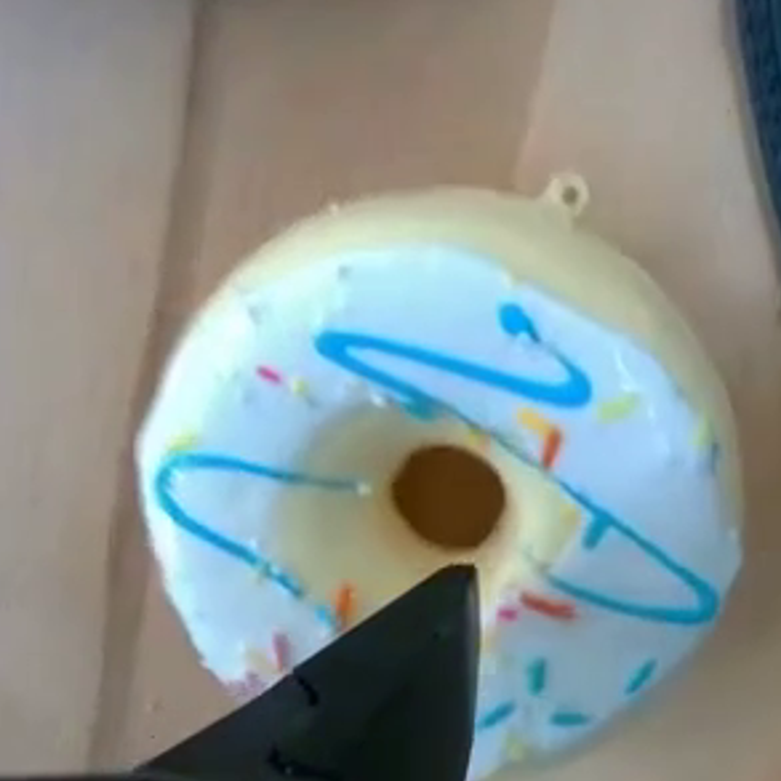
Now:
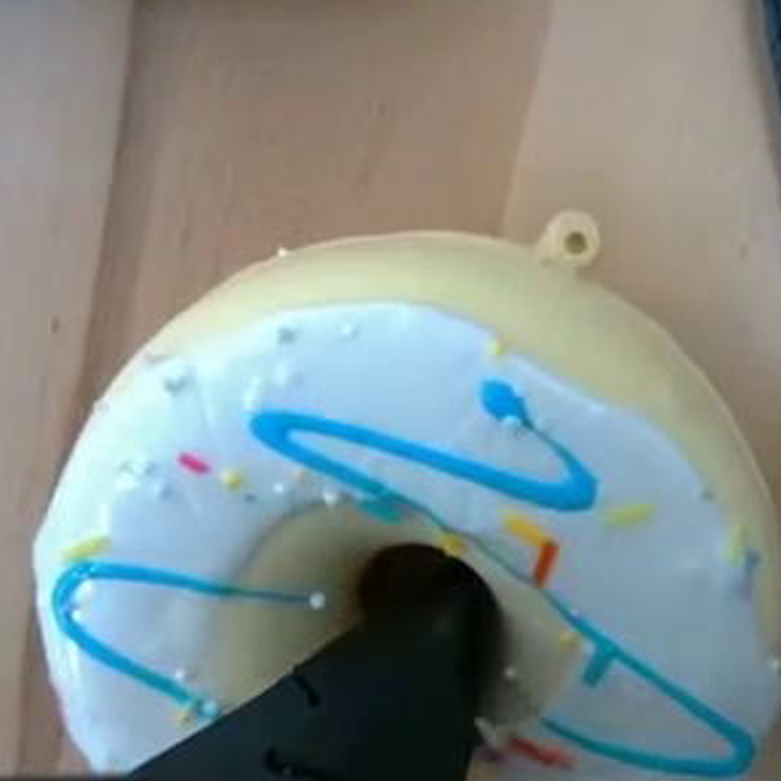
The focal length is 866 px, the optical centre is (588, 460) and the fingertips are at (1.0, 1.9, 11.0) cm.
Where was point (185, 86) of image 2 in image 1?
[239, 66]
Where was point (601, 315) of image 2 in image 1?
[592, 254]
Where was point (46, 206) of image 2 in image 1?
[124, 166]
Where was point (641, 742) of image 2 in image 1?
[627, 594]
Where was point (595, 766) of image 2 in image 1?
[590, 614]
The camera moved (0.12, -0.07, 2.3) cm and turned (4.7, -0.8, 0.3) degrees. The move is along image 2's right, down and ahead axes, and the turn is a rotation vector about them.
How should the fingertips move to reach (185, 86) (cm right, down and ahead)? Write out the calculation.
In image 1: (239, 66)
Lens distortion: small
With the camera's turn undone = (239, 66) rotated by (-4.7, 0.8, -0.3) degrees = (262, 152)
Parallax in x = 262 − 185 = 77 px
Pixels from centre = 262 − 588 = -326 px
Depth = (focal length × move right − pixels from centre × move ahead) / parallax = (866 × 0.12 − (-326) × 2.3) / 77 = (103.92 − (-749.8)) / 77 = 853.72 / 77 = 11.1 cm
Right of the camera = (x − centre x) × depth / focal length = (185 − 588) × 11.1 / 866 = -5.2 cm
Down from the camera = (y − centre y) × depth / focal length = (86 − 460) × 11.1 / 866 = -4.8 cm
From the fingertips = (right, down, depth) − fingertips = (-5.2, -4.8, 11.1) − (1.0, 1.9, 11.0) = (-6.2, -6.7, 0.1) cm
Would the fingertips close on that exact spot? no
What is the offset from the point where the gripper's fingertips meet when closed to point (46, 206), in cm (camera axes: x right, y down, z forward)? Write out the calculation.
In image 1: (124, 166)
Lens distortion: small
With the camera's turn undone = (124, 166) rotated by (-4.7, 0.8, -0.3) degrees = (149, 247)
Parallax in x = 149 − 46 = 103 px
Pixels from centre = 149 − 588 = -439 px
Depth = (focal length × move right − pixels from centre × move ahead) / parallax = (866 × 0.12 − (-439) × 2.3) / 103 = (103.92 − (-1009.7)) / 103 = 1113.62 / 103 = 10.8 cm
Right of the camera = (x − centre x) × depth / focal length = (46 − 588) × 10.8 / 866 = -6.8 cm
Down from the camera = (y − centre y) × depth / focal length = (206 − 460) × 10.8 / 866 = -3.2 cm
From the fingertips = (right, down, depth) − fingertips = (-6.8, -3.2, 10.8) − (1.0, 1.9, 11.0) = (-7.8, -5.1, -0.2) cm
Would the fingertips close on that exact spot? no
